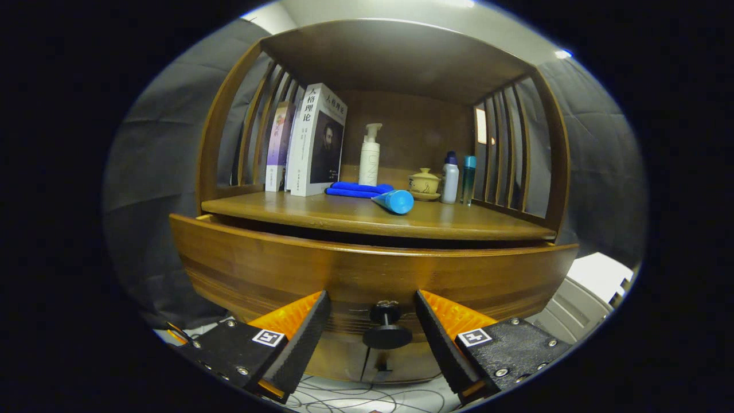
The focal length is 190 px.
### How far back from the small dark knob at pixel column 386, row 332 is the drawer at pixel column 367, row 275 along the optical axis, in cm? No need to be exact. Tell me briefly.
Something like 3 centimeters.

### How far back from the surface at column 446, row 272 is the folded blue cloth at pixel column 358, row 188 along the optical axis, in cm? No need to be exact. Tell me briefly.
Something like 24 centimeters.

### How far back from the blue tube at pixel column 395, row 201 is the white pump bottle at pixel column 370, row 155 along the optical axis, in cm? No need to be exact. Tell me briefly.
Something like 17 centimeters.

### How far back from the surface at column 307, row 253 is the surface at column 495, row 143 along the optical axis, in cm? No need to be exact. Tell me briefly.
Something like 23 centimeters.

